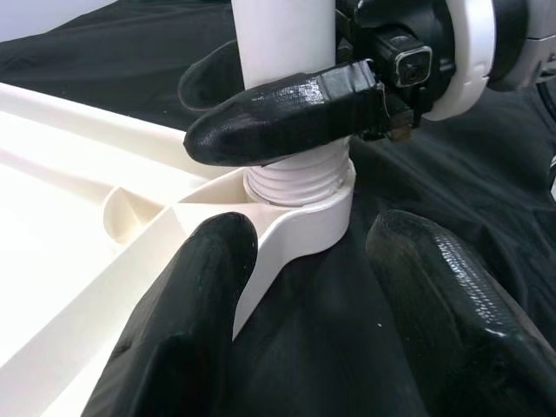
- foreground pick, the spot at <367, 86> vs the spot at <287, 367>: The spot at <367, 86>
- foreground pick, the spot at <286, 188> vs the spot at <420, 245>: The spot at <420, 245>
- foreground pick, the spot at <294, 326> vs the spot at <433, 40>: The spot at <433, 40>
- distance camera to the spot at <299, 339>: 153 millimeters
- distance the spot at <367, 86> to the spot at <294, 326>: 105 millimeters
